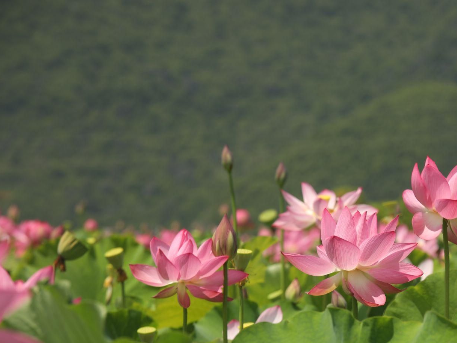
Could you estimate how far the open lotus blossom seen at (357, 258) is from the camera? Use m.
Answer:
1.61
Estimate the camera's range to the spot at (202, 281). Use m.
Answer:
1.68
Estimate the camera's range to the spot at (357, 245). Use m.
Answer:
1.63
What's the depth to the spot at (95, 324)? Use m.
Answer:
1.18
